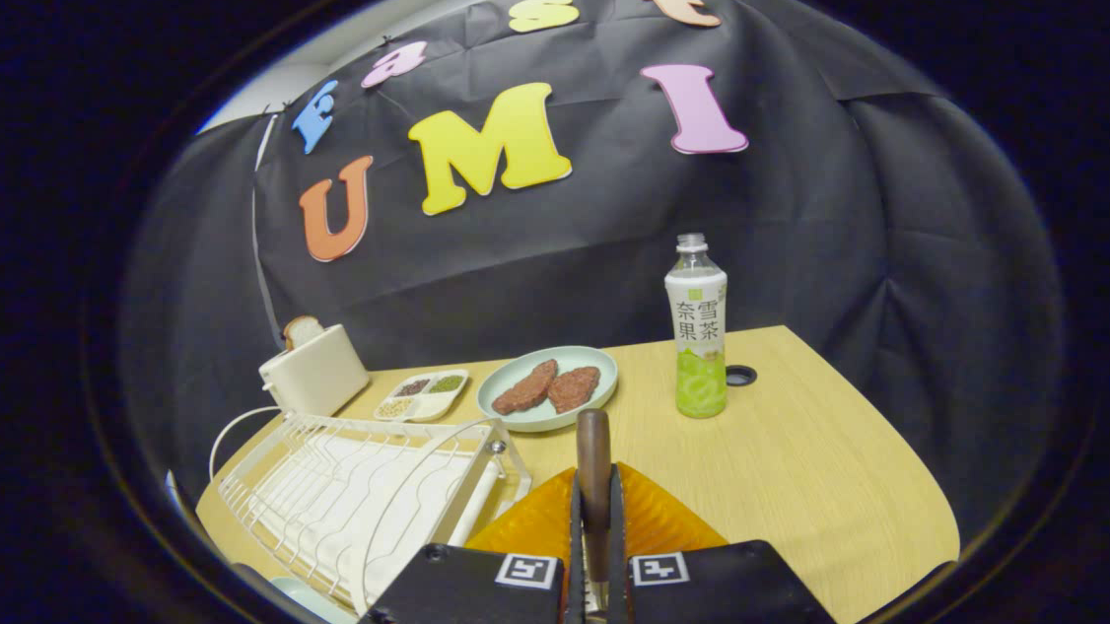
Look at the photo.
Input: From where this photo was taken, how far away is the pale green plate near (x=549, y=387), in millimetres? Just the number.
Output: 428
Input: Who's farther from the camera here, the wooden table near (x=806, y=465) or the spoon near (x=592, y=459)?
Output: wooden table
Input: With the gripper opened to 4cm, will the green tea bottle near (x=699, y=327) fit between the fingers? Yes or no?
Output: no
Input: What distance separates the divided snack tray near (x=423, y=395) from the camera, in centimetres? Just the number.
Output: 46.2
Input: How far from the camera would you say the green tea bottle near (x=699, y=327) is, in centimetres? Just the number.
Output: 29.5
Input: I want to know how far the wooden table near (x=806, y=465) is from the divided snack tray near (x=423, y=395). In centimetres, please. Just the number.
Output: 54.0
